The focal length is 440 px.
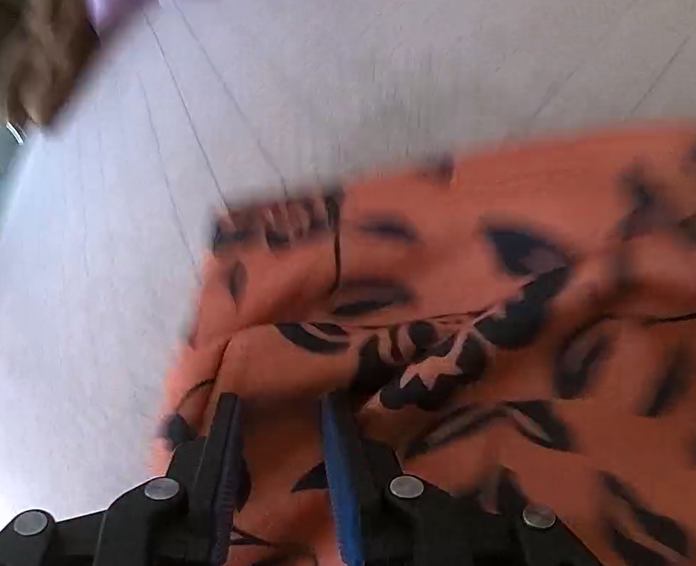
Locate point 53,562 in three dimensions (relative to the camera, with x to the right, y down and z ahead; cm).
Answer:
(-4.7, 4.8, 5.0)

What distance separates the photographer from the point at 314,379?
119 mm

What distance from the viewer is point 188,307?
8.79 inches

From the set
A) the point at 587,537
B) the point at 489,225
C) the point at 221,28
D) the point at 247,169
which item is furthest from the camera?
the point at 221,28

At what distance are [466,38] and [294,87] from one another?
104 mm

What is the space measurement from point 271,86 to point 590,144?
0.191 meters

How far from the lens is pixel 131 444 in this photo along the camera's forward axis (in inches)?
8.39

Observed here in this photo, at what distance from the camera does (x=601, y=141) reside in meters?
0.128

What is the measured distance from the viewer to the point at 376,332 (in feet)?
0.409

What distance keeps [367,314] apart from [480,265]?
0.128 ft

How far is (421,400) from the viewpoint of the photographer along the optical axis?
108mm

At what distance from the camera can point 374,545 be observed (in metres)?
0.066

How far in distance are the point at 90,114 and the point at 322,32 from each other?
11.30 inches

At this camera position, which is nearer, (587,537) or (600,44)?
(587,537)

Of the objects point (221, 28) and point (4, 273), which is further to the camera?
point (4, 273)

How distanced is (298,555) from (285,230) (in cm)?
11.2

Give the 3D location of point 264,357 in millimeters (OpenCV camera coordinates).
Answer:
(-23, 21, 121)

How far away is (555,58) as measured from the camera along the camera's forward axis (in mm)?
170

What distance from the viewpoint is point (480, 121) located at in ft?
0.588

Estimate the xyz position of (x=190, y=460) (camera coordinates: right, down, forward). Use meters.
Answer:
(-0.032, 0.037, 0.082)

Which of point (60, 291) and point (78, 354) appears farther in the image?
point (60, 291)

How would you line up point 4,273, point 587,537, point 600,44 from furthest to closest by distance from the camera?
1. point 4,273
2. point 600,44
3. point 587,537

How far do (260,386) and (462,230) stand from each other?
79mm
